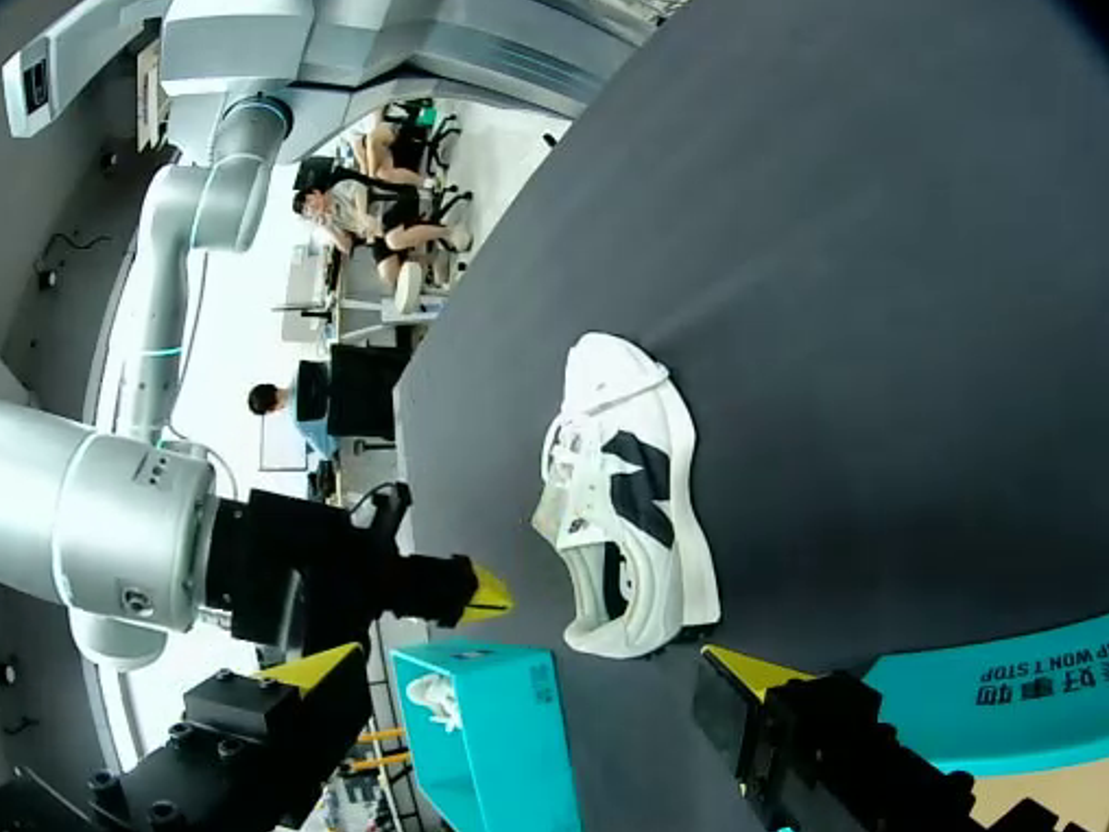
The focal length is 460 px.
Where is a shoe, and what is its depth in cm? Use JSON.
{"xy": [625, 503], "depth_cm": 34.1}
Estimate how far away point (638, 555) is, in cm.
32.8
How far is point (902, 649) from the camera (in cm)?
21.1
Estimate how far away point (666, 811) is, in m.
0.385
